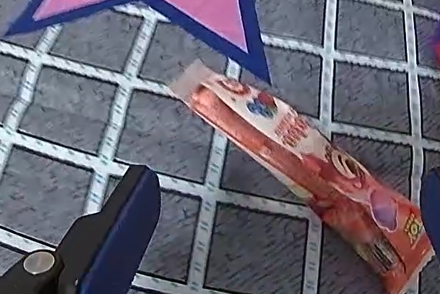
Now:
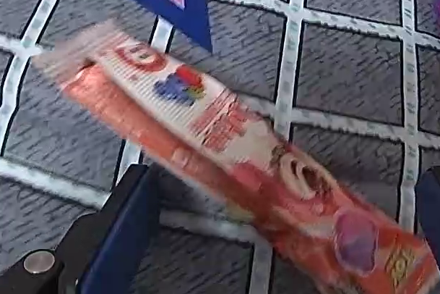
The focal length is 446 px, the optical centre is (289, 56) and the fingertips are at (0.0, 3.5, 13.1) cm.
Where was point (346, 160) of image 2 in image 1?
[371, 159]
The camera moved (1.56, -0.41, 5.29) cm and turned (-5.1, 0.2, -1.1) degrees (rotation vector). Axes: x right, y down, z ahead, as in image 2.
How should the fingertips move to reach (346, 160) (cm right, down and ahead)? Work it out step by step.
Match in image 1: (371, 159)
Lens distortion: small
With the camera's turn undone = (371, 159) rotated by (5.1, -0.2, 1.1) degrees = (366, 119)
Parallax in y = 119 − 160 = -41 px
Pixels from centre = 119 − 56 = 63 px
Depth = (focal length × move down − pixels from centre × move ahead) ÷ parallax = (446 × (-0.41) − 63 × 5.29) ÷ (-41) = (-182.86 − 333.27) ÷ (-41) = -516.13 ÷ (-41) = 12.6 cm
Right of the camera = (x − centre x) × depth ÷ focal length = (346 − 289) × 12.6 ÷ 446 = 1.6 cm
Down from the camera = (y − centre y) × depth ÷ focal length = (160 − 56) × 12.6 ÷ 446 = 2.9 cm
From the fingertips = (right, down, depth) − fingertips = (1.6, 2.9, 12.6) − (0.0, 3.5, 13.1) = (1.6, -0.6, -0.5) cm
If I closed now, would that point be between the fingertips? yes
